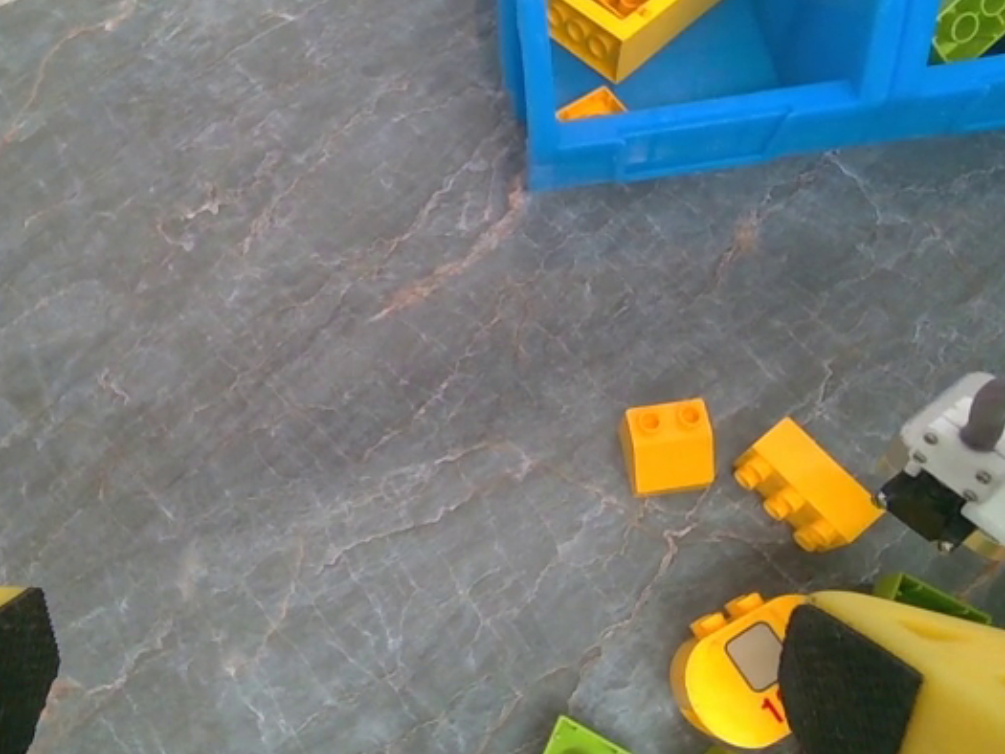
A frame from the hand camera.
[INFO] the orange lego located at (810,492) - width: 3.1 cm
